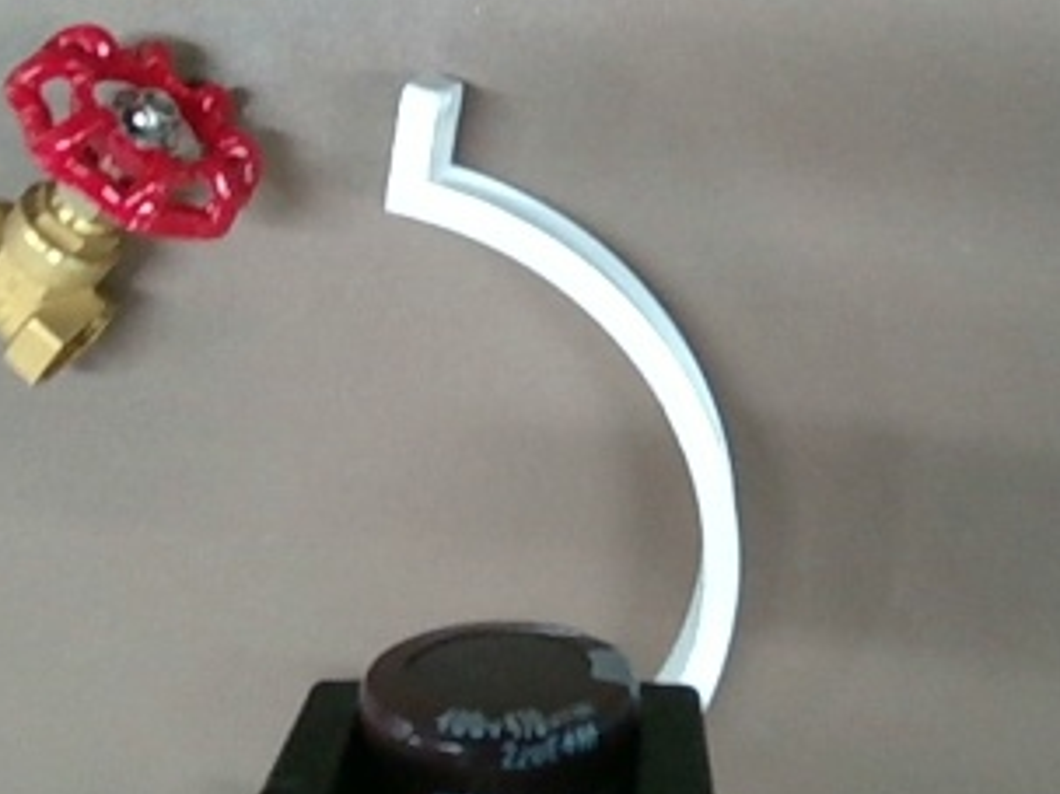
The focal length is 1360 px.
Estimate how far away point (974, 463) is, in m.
0.293
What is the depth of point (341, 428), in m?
0.305
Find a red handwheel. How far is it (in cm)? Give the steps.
Location: (134, 138)
Edge pixels: (31, 56), (243, 209)
Size in pixels = √((243 − 31)² + (209 − 56)²) = 261 px
True size ≈ 4.9 cm
Distance = focal length × true size ÷ size in pixels = 1360 × 4.9 ÷ 261 = 25.5 cm
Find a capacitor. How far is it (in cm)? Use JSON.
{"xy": [498, 725], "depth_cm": 13.2}
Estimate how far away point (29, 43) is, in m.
0.295
